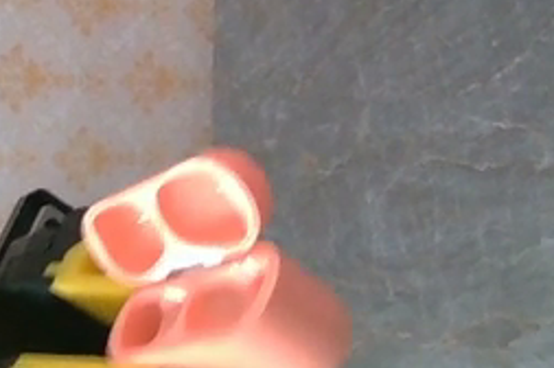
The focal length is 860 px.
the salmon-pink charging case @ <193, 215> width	0.9 inches
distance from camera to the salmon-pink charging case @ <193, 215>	7.3 inches
